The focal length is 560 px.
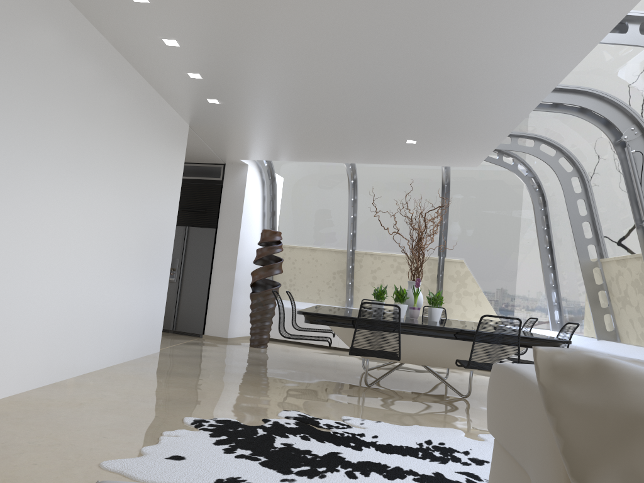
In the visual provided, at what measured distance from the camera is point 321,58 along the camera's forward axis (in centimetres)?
469

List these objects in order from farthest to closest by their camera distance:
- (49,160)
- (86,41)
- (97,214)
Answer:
(97,214) > (86,41) > (49,160)

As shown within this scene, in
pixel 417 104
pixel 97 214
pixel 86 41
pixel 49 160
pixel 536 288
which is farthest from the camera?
pixel 536 288

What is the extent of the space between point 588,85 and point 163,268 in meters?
5.08

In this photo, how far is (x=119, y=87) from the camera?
5121 mm

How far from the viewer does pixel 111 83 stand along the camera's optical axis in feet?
16.3

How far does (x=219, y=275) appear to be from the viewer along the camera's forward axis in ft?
29.9

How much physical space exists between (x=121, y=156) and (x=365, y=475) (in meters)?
3.76

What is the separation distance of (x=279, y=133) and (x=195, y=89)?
1525 millimetres

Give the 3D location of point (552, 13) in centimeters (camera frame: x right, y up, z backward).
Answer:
(149, 148, -361)

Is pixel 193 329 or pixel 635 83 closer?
pixel 635 83

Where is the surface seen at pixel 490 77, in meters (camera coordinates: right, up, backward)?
(1.42, 1.39, -4.70)

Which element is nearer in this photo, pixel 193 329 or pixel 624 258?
pixel 624 258

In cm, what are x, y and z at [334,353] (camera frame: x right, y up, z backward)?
(19, -178, -886)

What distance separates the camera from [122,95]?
5188 mm

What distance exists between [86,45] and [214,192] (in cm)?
493

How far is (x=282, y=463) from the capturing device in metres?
3.02

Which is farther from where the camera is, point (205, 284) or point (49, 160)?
point (205, 284)

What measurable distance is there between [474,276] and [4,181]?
730 cm

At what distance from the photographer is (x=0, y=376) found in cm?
378

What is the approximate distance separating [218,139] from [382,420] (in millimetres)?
4811

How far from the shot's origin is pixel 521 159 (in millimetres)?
8236

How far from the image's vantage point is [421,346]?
215 inches
